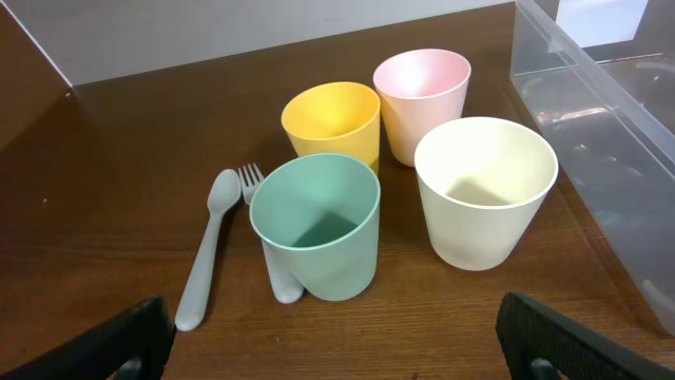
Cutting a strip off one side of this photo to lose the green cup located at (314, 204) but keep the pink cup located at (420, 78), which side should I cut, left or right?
left
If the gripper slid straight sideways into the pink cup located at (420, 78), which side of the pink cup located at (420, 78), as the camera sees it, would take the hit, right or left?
left
